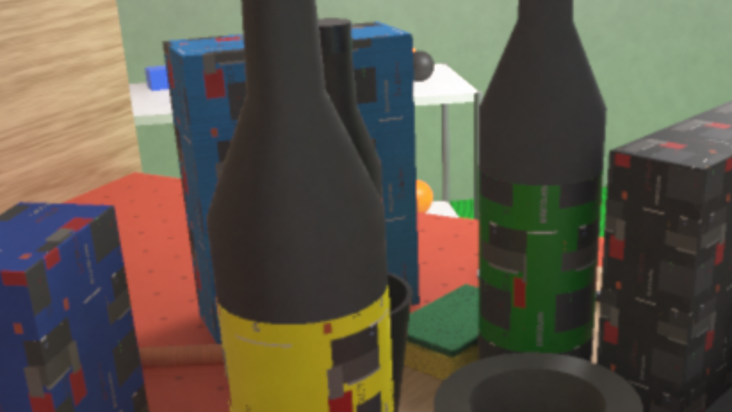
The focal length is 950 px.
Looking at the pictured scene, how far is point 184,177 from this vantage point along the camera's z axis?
0.702 metres

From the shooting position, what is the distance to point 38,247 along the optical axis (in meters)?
0.510

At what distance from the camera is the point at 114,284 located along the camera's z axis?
1.871ft

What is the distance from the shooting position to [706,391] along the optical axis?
0.559m
